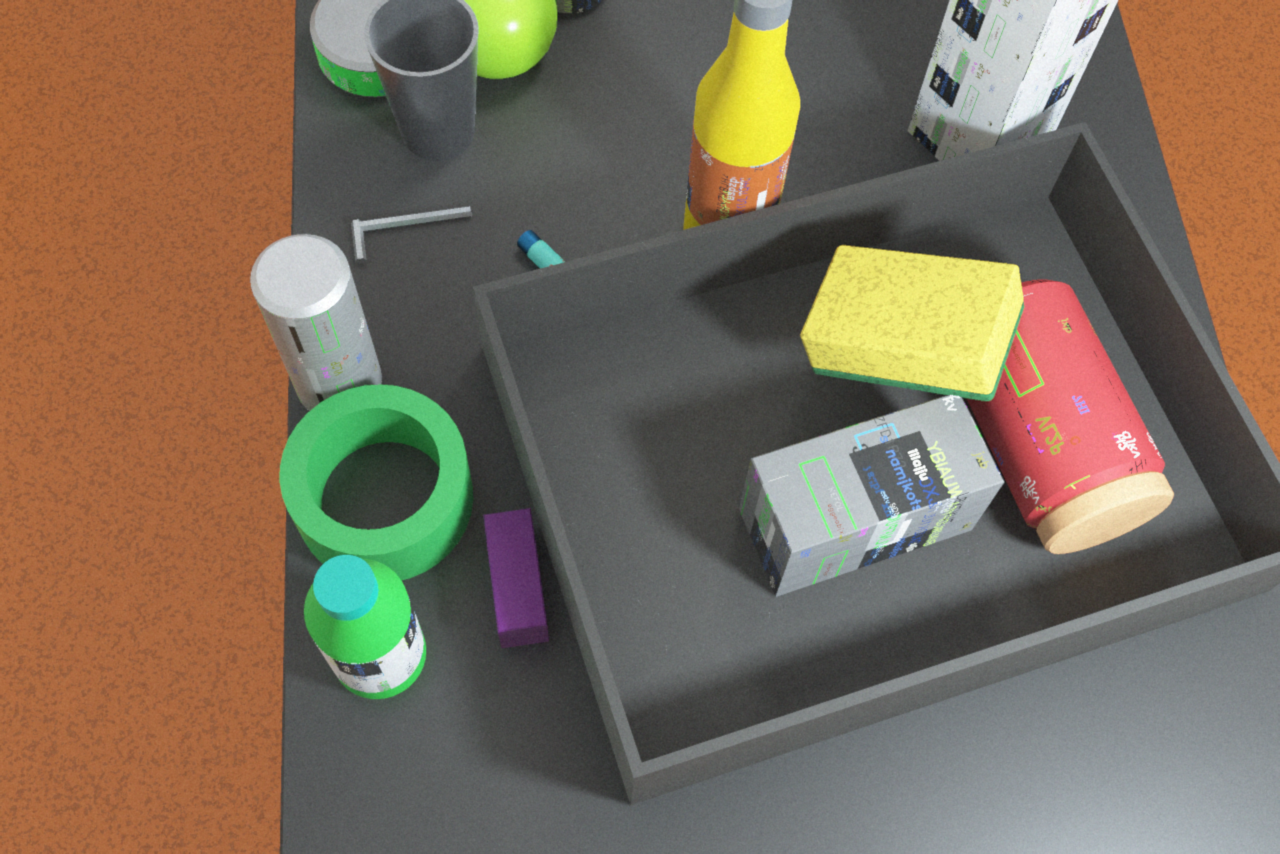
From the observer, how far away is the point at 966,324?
30.42 inches

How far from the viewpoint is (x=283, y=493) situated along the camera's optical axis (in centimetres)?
79.5

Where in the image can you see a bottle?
(743, 119)

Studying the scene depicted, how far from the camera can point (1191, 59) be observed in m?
2.118

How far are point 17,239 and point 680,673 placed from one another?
4.867 feet

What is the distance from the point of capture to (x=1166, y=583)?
834mm

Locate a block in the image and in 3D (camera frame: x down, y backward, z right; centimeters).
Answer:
(515, 578), at (8.6, -79.3, -7.0)

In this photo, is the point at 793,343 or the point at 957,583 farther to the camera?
the point at 793,343

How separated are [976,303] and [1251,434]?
177 mm

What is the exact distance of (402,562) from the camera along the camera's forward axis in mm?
800

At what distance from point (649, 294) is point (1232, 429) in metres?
0.356

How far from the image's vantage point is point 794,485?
77.1 cm

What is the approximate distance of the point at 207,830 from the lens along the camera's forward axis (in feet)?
5.263

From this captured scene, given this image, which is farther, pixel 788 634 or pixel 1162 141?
pixel 1162 141

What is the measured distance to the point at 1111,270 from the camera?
0.896 metres

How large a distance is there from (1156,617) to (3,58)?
73.99 inches

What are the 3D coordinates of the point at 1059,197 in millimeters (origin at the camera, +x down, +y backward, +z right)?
(-153, -934, 279)

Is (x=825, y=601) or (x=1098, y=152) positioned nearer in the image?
(x=825, y=601)

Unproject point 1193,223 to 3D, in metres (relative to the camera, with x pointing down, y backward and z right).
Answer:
(-0.289, -1.993, 0.785)
